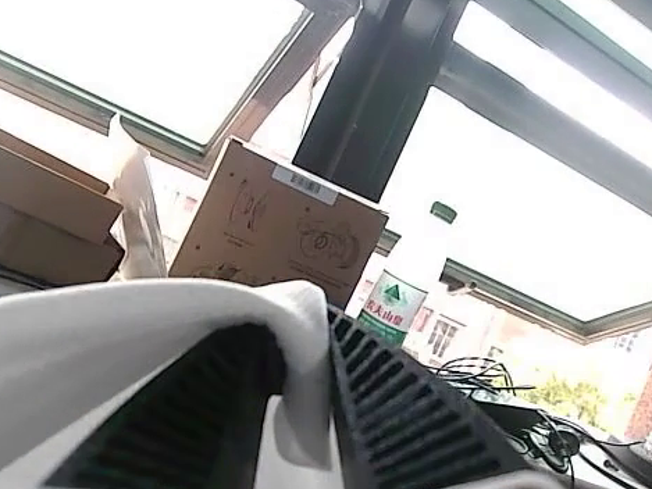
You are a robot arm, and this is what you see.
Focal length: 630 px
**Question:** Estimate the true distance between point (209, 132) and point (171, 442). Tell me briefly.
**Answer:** Looks like 102.4 cm.

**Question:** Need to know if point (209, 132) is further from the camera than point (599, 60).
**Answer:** yes

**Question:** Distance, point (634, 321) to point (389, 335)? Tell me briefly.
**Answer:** Roughly 84.9 cm in a straight line.

